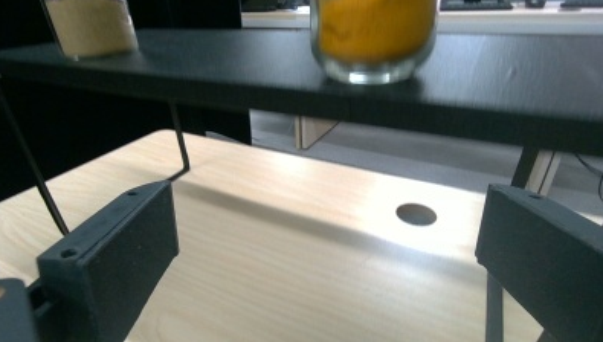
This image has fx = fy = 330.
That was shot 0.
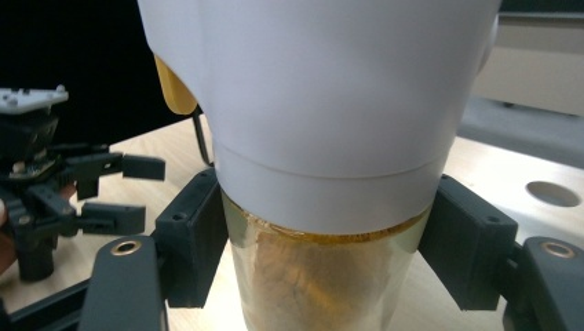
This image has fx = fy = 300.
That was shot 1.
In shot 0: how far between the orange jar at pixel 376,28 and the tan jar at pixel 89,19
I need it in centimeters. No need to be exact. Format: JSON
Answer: {"value_cm": 22}
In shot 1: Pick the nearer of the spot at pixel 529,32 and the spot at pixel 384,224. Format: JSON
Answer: {"value": "spot at pixel 384,224"}
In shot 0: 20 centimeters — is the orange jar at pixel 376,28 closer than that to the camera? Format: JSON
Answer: {"value": true}
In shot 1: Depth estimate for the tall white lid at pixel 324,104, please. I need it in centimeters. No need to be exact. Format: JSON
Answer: {"value_cm": 5}
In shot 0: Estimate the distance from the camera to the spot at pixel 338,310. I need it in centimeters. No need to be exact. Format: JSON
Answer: {"value_cm": 27}
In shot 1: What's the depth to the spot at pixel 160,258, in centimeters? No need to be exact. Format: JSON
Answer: {"value_cm": 7}
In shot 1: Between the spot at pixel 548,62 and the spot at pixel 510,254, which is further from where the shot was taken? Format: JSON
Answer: {"value": "spot at pixel 548,62"}
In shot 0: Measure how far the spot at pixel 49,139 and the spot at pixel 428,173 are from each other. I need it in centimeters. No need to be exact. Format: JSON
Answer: {"value_cm": 135}
